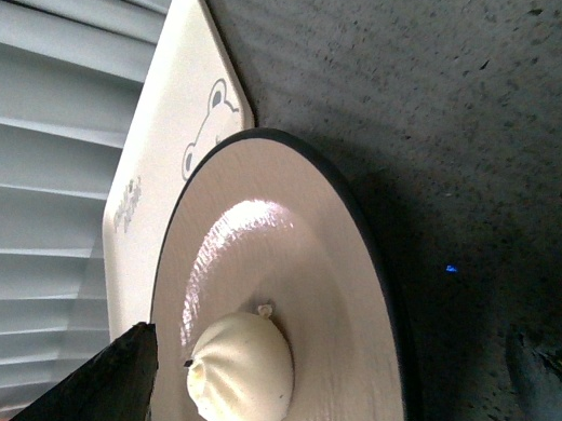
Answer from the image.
<question>remaining gripper advance to the plate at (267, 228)? Use millimeters. A rough figure will do. Write numbers in words.</question>
<answer>one hundred thirteen millimetres</answer>
<question>do i go right to grab the plate?</question>
<answer>no</answer>
